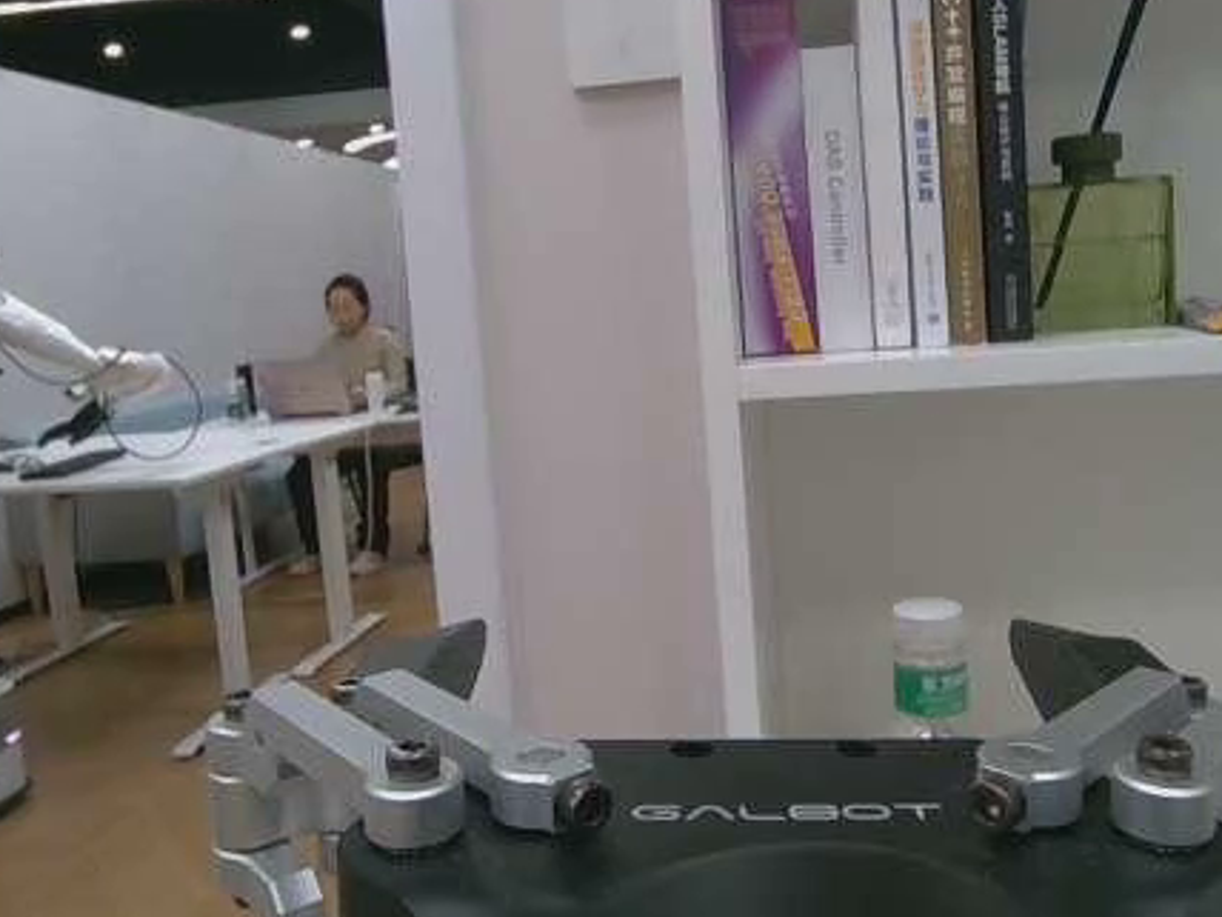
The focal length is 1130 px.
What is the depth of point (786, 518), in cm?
83.2
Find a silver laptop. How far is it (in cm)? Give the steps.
Position in the image: (292, 384)
Edges: (258, 389), (346, 389)
Size in pixels = 346 - 258 = 88 px
Physical size: about 30.4 cm
Distance = focal length * physical size / size in pixels = 1130 * 30.4 / 88 = 390.4 cm
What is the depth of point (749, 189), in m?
0.635
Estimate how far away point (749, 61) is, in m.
0.626
